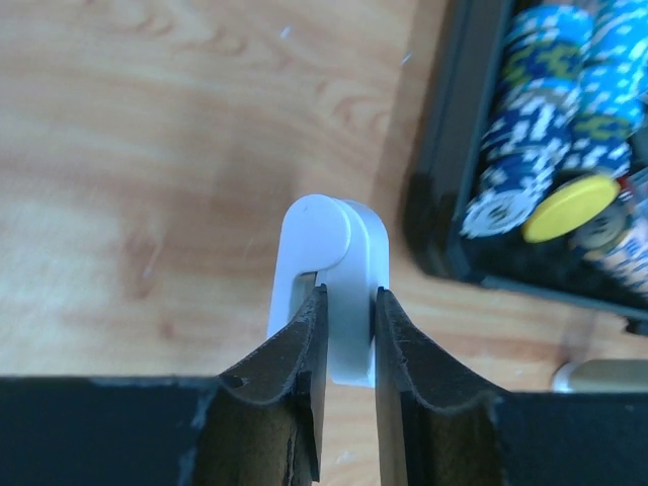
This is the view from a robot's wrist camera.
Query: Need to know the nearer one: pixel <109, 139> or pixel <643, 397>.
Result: That's pixel <643, 397>.
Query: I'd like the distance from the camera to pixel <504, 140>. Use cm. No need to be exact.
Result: Approximately 20 cm.
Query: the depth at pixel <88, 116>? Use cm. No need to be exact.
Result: 17 cm or so.
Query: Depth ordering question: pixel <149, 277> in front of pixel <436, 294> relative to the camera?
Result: yes
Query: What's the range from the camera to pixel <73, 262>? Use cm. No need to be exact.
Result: Looks like 17 cm.
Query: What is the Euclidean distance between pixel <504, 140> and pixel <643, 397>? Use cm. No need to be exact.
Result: They're about 19 cm apart.
